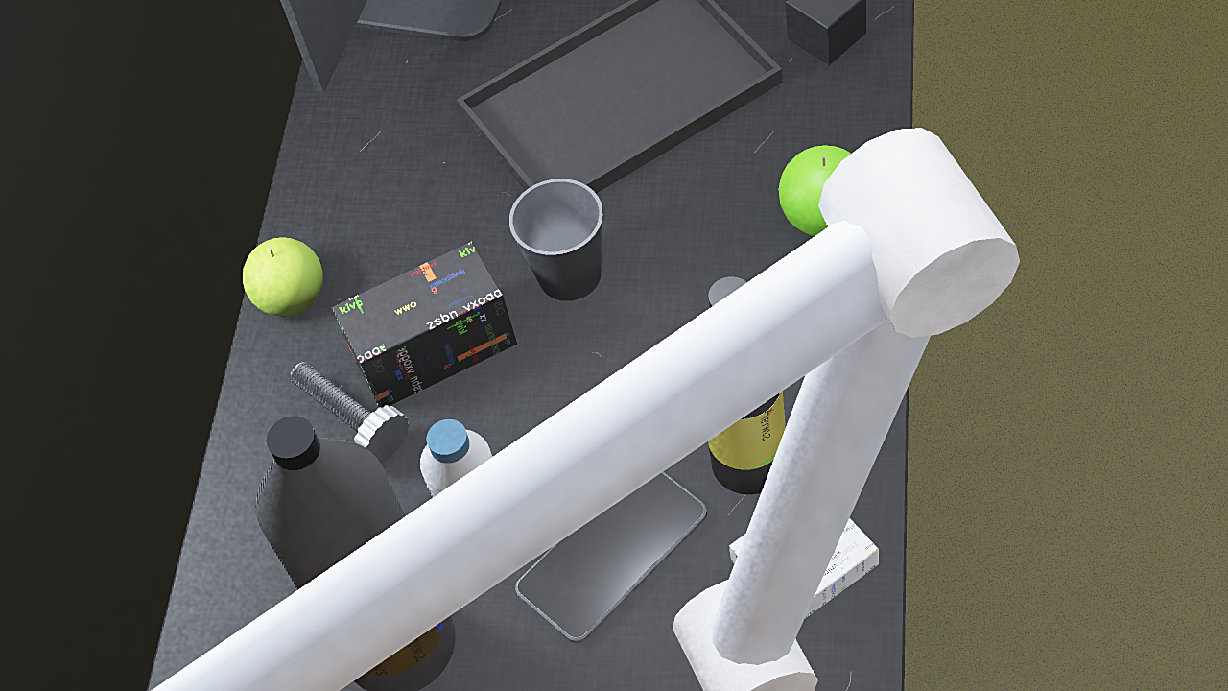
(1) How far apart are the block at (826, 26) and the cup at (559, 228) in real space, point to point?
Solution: Roughly 30 centimetres.
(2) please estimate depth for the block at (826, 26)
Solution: Roughly 162 centimetres.
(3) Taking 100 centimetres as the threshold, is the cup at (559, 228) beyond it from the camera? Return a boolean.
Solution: True
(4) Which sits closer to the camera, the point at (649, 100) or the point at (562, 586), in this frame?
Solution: The point at (562, 586).
